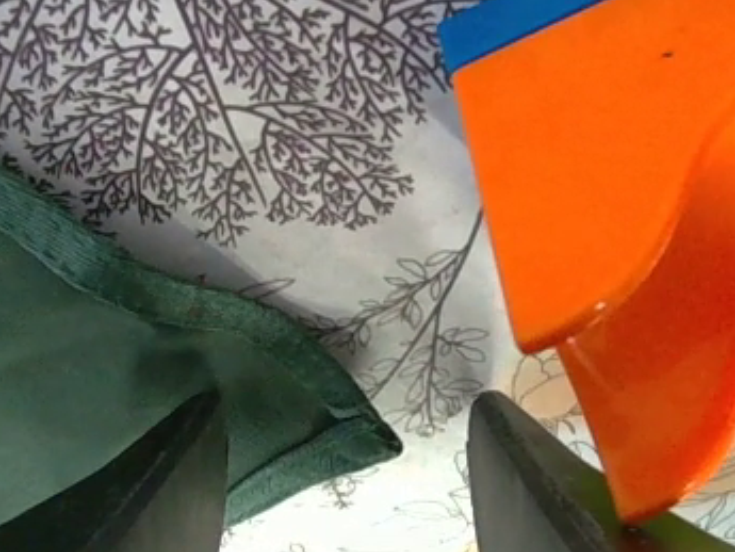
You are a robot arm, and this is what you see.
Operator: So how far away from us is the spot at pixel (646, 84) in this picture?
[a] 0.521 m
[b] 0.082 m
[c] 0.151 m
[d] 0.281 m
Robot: b
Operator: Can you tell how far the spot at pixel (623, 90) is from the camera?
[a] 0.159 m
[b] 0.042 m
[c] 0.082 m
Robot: c
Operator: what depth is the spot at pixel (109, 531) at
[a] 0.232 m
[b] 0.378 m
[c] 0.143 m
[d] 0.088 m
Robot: d
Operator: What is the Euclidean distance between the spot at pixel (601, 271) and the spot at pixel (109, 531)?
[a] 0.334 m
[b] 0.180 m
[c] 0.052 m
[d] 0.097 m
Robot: c
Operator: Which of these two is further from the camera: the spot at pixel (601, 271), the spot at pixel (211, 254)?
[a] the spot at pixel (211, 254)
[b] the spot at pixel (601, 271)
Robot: a
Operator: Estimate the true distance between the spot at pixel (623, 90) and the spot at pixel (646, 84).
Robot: 0.002 m
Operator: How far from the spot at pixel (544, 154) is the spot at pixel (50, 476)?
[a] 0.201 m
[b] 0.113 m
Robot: b
